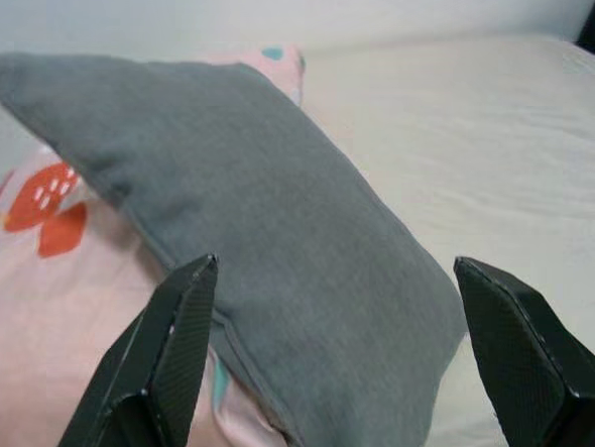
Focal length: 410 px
Does point <285, 416> lie farther from the camera than point <552, 378>?
=> yes
In three-dimensional space, how far apart are point <57, 325> and point <207, 382>?
=> Roughly 128 mm.
camera to point <57, 325> distance pls
=> Depth: 317 mm.
